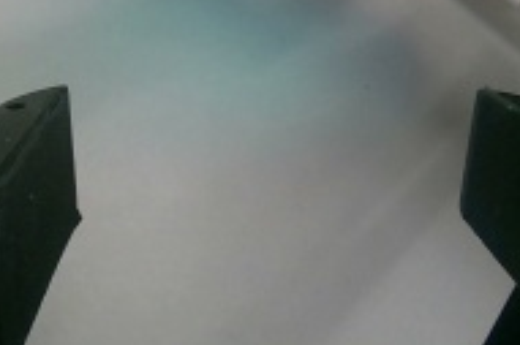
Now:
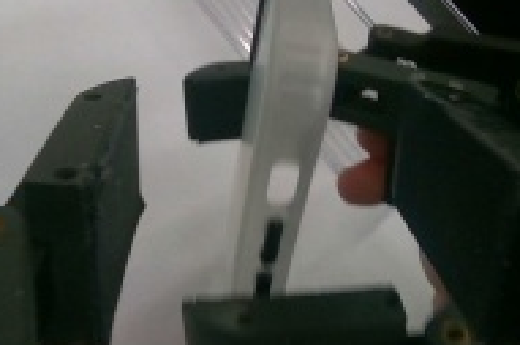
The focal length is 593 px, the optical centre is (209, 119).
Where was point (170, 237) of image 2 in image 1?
out of view
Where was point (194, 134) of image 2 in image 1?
moved
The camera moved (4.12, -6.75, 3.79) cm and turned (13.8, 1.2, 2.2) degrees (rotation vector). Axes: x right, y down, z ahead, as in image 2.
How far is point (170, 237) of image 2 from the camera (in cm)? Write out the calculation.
In image 1: out of view, so can't triangulate
Depth by eye ≈ 24.4 cm
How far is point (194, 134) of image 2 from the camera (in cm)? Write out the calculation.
In image 1: it moved, so can't triangulate
Depth by eye ≈ 18.6 cm
